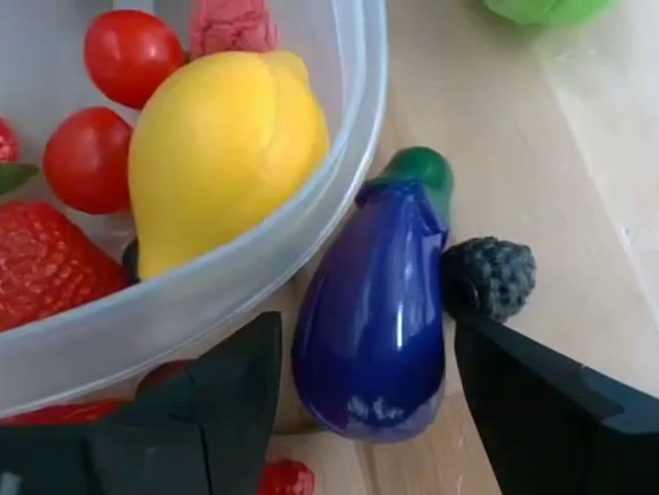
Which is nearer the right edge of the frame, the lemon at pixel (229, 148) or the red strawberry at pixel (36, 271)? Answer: The lemon.
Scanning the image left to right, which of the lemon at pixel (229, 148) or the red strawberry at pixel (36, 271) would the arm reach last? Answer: The lemon.
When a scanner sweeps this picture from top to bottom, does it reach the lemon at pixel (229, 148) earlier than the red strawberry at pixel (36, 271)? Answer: Yes.
